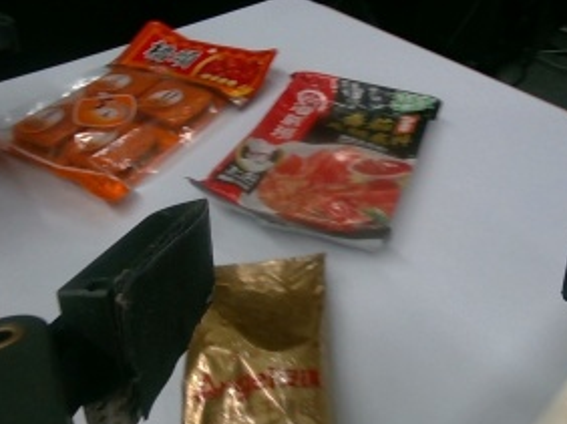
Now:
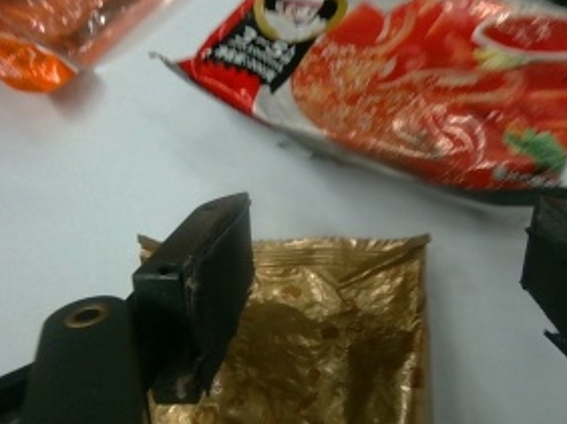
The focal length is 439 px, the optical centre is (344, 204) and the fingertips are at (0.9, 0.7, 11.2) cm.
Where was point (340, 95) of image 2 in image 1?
[282, 196]
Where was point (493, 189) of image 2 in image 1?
[353, 231]
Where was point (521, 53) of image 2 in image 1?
[369, 175]
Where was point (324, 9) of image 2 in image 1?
[272, 156]
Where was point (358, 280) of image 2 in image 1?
[292, 275]
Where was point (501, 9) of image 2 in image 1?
[360, 156]
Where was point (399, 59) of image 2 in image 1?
[310, 179]
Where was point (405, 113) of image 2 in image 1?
[313, 202]
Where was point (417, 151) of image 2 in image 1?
[318, 218]
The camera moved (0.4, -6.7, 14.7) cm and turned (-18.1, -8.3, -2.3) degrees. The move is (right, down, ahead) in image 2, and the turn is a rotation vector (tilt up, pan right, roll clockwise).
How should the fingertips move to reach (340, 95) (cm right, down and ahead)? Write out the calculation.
Same point in image 1: (282, 196)
Lens distortion: small
Without the rotation = (282, 196) rotated by (18.1, 8.3, 2.3) degrees = (348, 51)
Shift in y = 51 − 95 = -44 px
Pixels from centre = 51 − 204 = -153 px
Depth = (focal length × move down − pixels from centre × move ahead) / shift = (439 × (-6.7) − (-153) × 14.7) / (-44) = (-2941.3 − (-2249.1)) / (-44) = -692.2 / (-44) = 15.7 cm
Right of the camera = (x − centre x) × depth / focal length = (340 − 344) × 15.7 / 439 = -0.1 cm
Down from the camera = (y − centre y) × depth / focal length = (95 − 204) × 15.7 / 439 = -3.9 cm
Offset = (right, down, depth) − fingertips = (-0.1, -3.9, 15.7) − (0.9, 0.7, 11.2) = (-1.0, -4.6, 4.5) cm
Is that point where the fingertips would close? no
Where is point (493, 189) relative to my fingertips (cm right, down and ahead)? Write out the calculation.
Same point in image 1: (353, 231)
Lens distortion: small
Without the rotation = (353, 231) rotated by (18.1, 8.3, 2.3) degrees = (421, 91)
Shift in y = 91 − 189 = -98 px
Pixels from centre = 91 − 204 = -113 px
Depth = (focal length × move down − pixels from centre × move ahead) / shift = (439 × (-6.7) − (-113) × 14.7) / (-98) = (-2941.3 − (-1661.1)) / (-98) = -1280.2 / (-98) = 13.1 cm
Right of the camera = (x − centre x) × depth / focal length = (493 − 344) × 13.1 / 439 = 4.4 cm
Down from the camera = (y − centre y) × depth / focal length = (189 − 204) × 13.1 / 439 = -0.4 cm
Offset = (right, down, depth) − fingertips = (4.4, -0.4, 13.1) − (0.9, 0.7, 11.2) = (3.5, -1.1, 1.9) cm
Is that point where the fingertips would close? no
